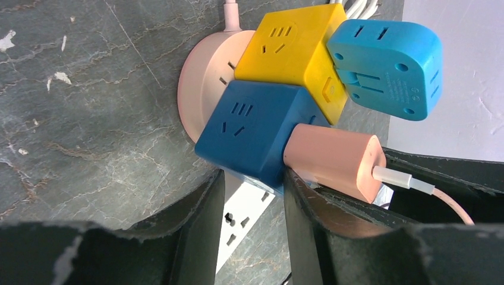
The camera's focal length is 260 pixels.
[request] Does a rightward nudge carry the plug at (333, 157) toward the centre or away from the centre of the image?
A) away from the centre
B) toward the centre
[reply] A
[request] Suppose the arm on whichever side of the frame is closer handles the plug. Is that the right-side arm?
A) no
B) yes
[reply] B
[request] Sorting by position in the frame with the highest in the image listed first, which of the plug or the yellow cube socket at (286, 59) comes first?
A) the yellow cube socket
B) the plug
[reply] A
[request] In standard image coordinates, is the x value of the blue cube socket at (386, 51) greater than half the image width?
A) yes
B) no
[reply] A
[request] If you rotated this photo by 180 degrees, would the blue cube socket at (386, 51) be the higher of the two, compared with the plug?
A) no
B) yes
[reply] A
